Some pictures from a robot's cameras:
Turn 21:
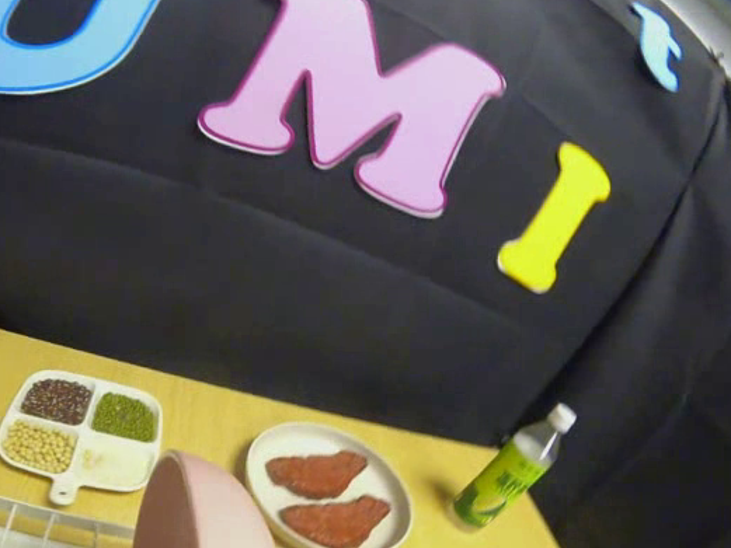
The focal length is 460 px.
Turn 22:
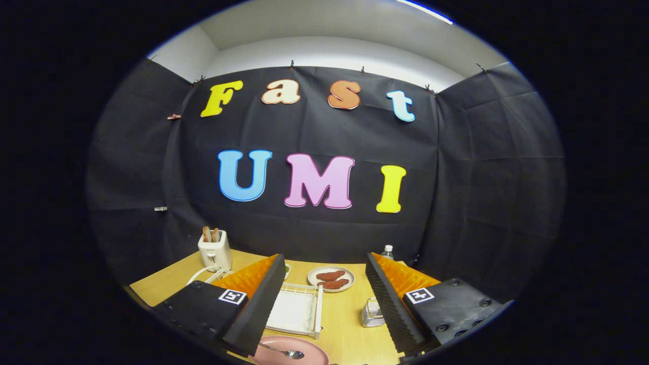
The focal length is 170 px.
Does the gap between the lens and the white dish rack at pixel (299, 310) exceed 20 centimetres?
Yep

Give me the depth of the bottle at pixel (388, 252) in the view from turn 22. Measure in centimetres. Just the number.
57.3

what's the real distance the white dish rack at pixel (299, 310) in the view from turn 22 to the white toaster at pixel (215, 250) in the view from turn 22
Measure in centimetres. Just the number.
40.8

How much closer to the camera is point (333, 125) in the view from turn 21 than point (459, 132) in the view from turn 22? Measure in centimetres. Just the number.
21.9

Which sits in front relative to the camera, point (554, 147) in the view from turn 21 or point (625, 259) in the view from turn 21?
point (554, 147) in the view from turn 21

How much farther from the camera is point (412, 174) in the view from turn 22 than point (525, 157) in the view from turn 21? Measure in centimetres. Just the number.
23.4

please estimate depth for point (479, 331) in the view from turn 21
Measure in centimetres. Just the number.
79.7

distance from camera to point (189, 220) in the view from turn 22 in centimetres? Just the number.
76.0

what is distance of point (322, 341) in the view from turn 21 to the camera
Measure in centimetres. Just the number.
67.5

